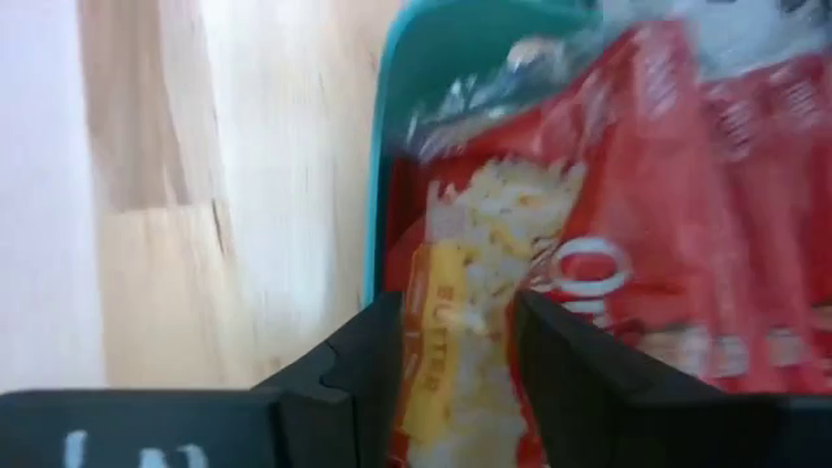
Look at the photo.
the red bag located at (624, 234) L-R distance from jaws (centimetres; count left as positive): -3.9
